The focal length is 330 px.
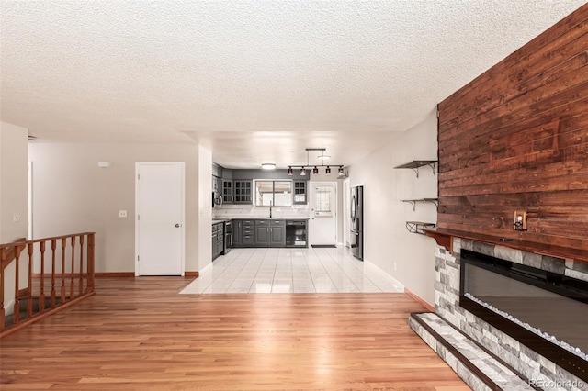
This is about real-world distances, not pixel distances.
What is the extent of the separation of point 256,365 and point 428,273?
2436 millimetres

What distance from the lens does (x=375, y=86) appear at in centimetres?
301

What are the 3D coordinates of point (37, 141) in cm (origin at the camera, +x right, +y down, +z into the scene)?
(-447, -94, 567)

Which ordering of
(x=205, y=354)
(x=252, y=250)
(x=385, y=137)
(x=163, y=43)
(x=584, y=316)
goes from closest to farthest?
(x=584, y=316)
(x=163, y=43)
(x=205, y=354)
(x=385, y=137)
(x=252, y=250)

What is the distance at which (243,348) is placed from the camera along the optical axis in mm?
3080

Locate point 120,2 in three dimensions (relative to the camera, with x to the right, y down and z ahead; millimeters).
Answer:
(-931, -1039, 1749)

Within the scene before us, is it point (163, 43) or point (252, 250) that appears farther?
point (252, 250)

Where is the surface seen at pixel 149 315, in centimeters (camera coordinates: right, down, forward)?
(-177, 146, 397)

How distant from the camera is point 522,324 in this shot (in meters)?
2.21

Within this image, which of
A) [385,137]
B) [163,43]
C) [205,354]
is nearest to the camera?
[163,43]

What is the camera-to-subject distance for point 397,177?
524 cm

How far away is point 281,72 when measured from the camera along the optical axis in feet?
8.85

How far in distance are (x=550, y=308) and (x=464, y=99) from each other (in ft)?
6.33

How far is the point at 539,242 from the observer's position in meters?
2.11

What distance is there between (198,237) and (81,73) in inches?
146

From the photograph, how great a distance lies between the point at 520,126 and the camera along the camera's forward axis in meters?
2.34

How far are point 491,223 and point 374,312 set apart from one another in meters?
1.92

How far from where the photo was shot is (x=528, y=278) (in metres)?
2.16

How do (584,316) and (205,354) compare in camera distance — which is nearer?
(584,316)

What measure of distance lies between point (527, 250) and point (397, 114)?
2.39 meters

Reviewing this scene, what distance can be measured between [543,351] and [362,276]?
3.93m

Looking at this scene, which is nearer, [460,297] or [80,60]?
[80,60]

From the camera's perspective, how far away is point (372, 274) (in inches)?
237
